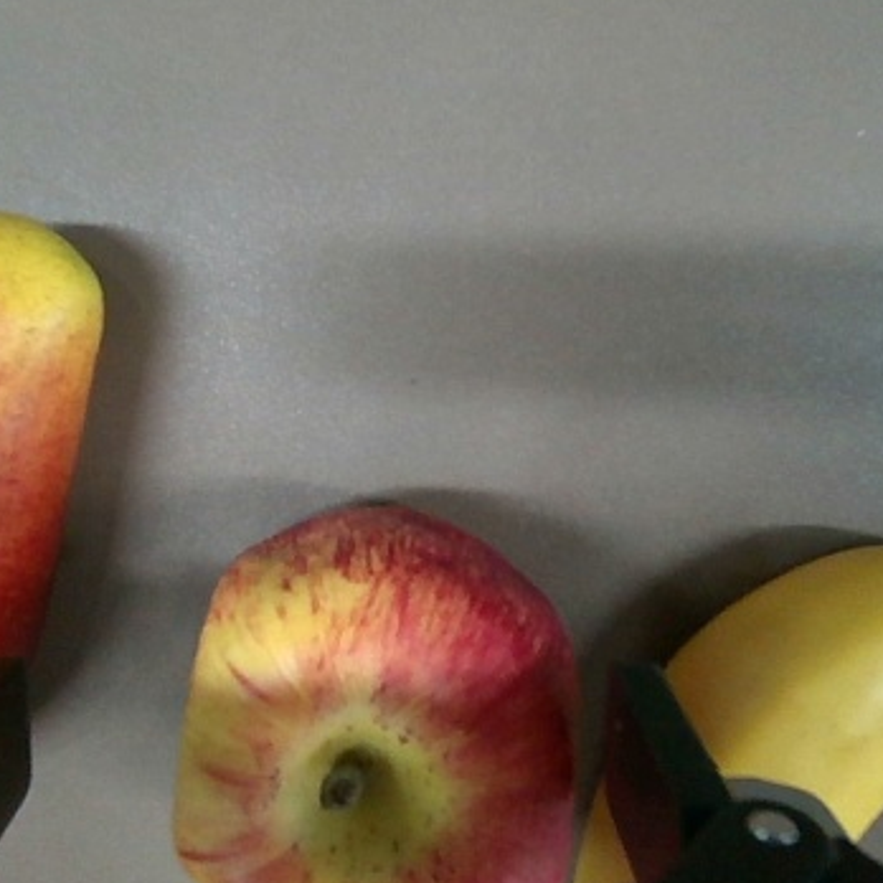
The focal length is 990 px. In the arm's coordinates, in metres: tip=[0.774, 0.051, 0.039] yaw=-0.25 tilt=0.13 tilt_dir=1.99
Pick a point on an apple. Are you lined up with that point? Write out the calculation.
Apple: at (374, 790)
Spot straight below the gripper: (316, 715)
Offset right in the picture ≈ 0.011 m
Offset up in the picture ≈ -0.006 m
Picture right, in the arm's axes = (cos(yaw), sin(yaw)) = (cos(-0.25), sin(-0.25)) = (0.969, -0.247)
Picture up, in the arm's axes = (-sin(yaw), cos(yaw)) = (0.247, 0.969)
Move = offset right × picture right + offset up × picture up = 0.011 × (0.969, -0.247) + (-0.006) × (0.247, 0.969) = (0.009, -0.009) m
Goal = tip + move = (0.774, 0.051) + (0.009, -0.009) = (0.783, 0.042) m
Length of the move = √(0.009² + (-0.009)²) = 0.013 m
Lined up (within 0.02 m)? 0.013 < 0.02, so yes
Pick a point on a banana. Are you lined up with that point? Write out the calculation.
Banana: at (869, 660)
Spot straight below the gripper: (316, 715)
Offset right in the picture ≈ 0.093 m
Offset up in the picture ≈ 0.006 m
Picture right, in the arm's axes = (cos(yaw), sin(yaw)) = (cos(-0.25), sin(-0.25)) = (0.969, -0.247)
Picture up, in the arm's axes = (-sin(yaw), cos(yaw)) = (0.247, 0.969)
Move = offset right × picture right + offset up × picture up = 0.093 × (0.969, -0.247) + 0.006 × (0.247, 0.969) = (0.092, -0.017) m
Goal = tip + move = (0.774, 0.051) + (0.092, -0.017) = (0.866, 0.034) m
Length of the move = √(0.092² + (-0.017)²) = 0.094 m
Lined up (within 0.02 m)? 0.094 ≥ 0.02, so no
